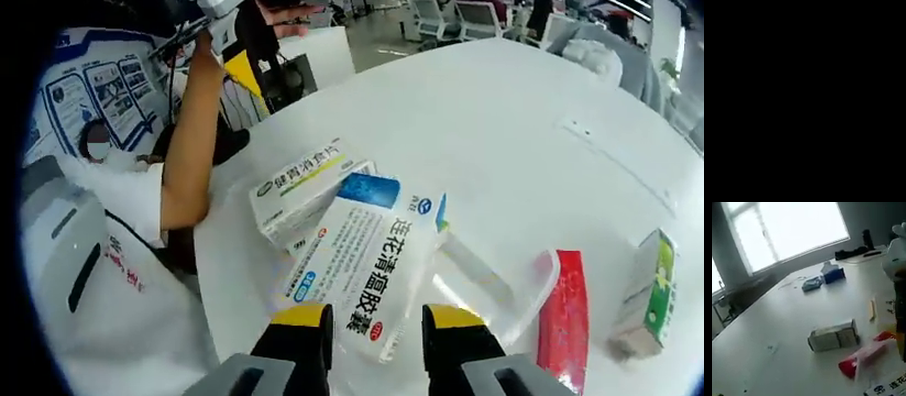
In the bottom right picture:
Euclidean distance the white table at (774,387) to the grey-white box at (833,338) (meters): 0.198
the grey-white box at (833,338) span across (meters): 0.062
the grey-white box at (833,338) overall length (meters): 0.134
